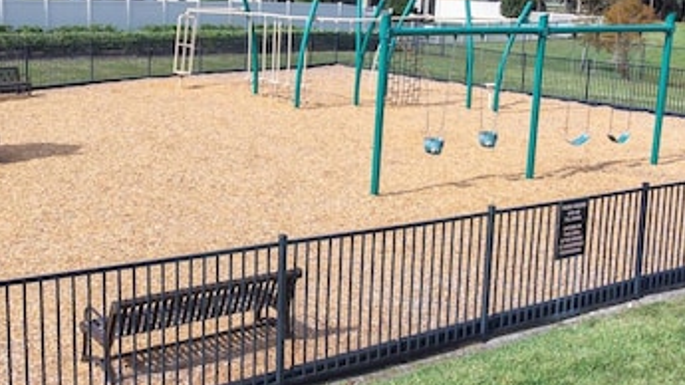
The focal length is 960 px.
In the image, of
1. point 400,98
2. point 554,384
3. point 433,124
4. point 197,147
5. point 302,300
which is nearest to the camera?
point 554,384

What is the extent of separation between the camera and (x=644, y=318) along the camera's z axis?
9618mm

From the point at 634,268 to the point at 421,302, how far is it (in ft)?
9.02

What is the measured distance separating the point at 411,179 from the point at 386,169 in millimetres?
707

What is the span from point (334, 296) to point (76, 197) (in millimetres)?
4873

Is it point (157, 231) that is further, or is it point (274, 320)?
point (157, 231)

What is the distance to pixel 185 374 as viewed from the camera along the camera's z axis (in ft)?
25.3

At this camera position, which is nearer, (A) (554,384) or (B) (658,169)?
(A) (554,384)

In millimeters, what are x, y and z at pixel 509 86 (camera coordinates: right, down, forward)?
(4774, -3078, 28274)

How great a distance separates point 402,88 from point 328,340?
60.7ft

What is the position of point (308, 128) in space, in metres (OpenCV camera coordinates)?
(-0.69, -1.31, 19.46)

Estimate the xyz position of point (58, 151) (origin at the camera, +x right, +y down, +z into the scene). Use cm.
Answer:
(-480, -69, 1577)

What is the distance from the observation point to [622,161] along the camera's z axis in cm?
1800

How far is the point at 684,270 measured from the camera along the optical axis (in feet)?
35.5

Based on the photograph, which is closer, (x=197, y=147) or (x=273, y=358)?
(x=273, y=358)

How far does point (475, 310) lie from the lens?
934 centimetres

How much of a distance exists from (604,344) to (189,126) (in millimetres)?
11613

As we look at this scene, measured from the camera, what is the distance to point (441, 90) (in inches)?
1054

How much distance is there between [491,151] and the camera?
59.3ft

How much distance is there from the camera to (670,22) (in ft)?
59.6

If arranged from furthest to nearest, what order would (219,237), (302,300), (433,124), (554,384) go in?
(433,124) > (219,237) > (302,300) > (554,384)

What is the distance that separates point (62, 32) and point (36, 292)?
25.5 m

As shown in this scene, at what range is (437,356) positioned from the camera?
27.8ft
